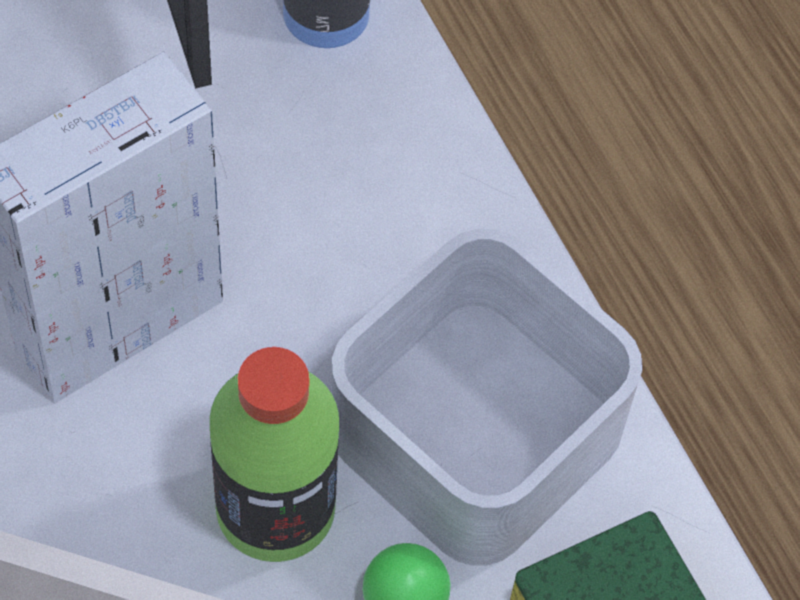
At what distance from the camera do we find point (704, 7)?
203.6cm

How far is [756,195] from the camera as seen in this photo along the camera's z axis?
1947 mm

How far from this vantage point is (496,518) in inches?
40.08

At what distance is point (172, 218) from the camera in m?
1.027

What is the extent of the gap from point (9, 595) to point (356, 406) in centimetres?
17.6

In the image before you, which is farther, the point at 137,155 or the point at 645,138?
the point at 645,138

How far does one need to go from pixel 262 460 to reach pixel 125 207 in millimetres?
125

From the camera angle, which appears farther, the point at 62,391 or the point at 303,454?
the point at 62,391

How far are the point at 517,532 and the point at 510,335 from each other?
0.116m

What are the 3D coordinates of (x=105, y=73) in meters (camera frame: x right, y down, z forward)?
(-0.153, -0.118, 1.188)

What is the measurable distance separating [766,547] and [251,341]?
0.787m

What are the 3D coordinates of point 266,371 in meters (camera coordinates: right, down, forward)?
(-0.056, 0.030, 0.958)

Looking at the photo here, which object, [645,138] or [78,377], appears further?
[645,138]

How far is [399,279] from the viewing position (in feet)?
3.735

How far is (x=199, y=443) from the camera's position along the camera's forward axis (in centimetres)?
109.2

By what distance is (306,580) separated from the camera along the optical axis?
1062 millimetres

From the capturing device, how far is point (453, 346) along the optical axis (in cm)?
111.9
